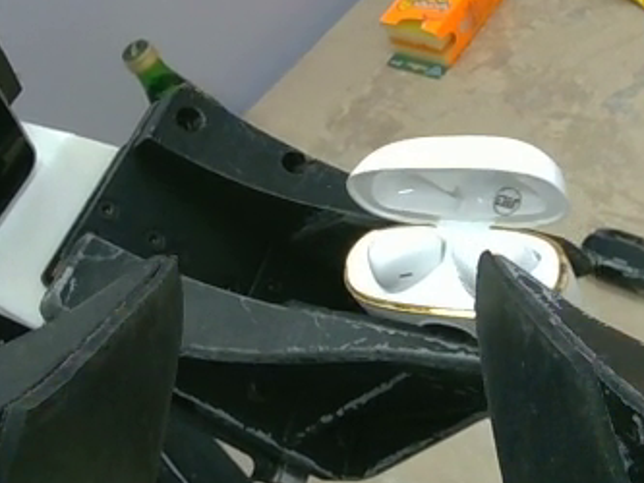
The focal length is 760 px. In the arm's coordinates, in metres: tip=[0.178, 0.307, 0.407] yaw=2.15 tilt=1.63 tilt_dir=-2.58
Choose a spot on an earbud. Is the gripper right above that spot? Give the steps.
Earbud: at (405, 255)
Going straight down, the gripper lands at: (391, 360)
Error right in the image ≈ 0.009 m
Error up in the image ≈ 0.018 m
Image right, in the arm's axes = (cos(yaw), sin(yaw)) = (cos(2.15), sin(2.15)) = (-0.547, 0.837)
Image up, in the arm's axes = (-sin(yaw), cos(yaw)) = (-0.837, -0.547)
Move = error right × image right + error up × image up = 0.009 × (-0.547, 0.837) + 0.018 × (-0.837, -0.547) = (-0.020, -0.002) m
New position = tip + move = (0.178, 0.307) + (-0.020, -0.002) = (0.158, 0.305) m
Distance to move = √((-0.020)² + (-0.002)²) = 0.02010 m
Lined up (within 0.02 m)? 0.02010 ≥ 0.02, so no
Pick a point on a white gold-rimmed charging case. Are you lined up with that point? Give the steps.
White gold-rimmed charging case: at (482, 188)
Going straight down, the gripper lands at: (391, 360)
Error right in the image ≈ 0.030 m
Error up in the image ≈ 0.027 m
Image right, in the arm's axes = (cos(yaw), sin(yaw)) = (cos(2.15), sin(2.15)) = (-0.547, 0.837)
Image up, in the arm's axes = (-sin(yaw), cos(yaw)) = (-0.837, -0.547)
Move = error right × image right + error up × image up = 0.030 × (-0.547, 0.837) + 0.027 × (-0.837, -0.547) = (-0.039, 0.010) m
New position = tip + move = (0.178, 0.307) + (-0.039, 0.010) = (0.139, 0.317) m
Distance to move = √((-0.039)² + 0.010²) = 0.040 m
Lined up (within 0.02 m)? 0.040 ≥ 0.02, so no
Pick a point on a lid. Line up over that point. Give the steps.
Lid: at (436, 178)
Going straight down, the gripper lands at: (391, 360)
Error right in the image ≈ 0.020 m
Error up in the image ≈ 0.031 m
Image right, in the arm's axes = (cos(yaw), sin(yaw)) = (cos(2.15), sin(2.15)) = (-0.547, 0.837)
Image up, in the arm's axes = (-sin(yaw), cos(yaw)) = (-0.837, -0.547)
Move = error right × image right + error up × image up = 0.020 × (-0.547, 0.837) + 0.031 × (-0.837, -0.547) = (-0.037, 0.000) m
New position = tip + move = (0.178, 0.307) + (-0.037, 0.000) = (0.141, 0.307) m
Distance to move = √((-0.037)² + 0.000²) = 0.037 m
Lined up before the move (within 0.02 m)? 0.037 ≥ 0.02, so no
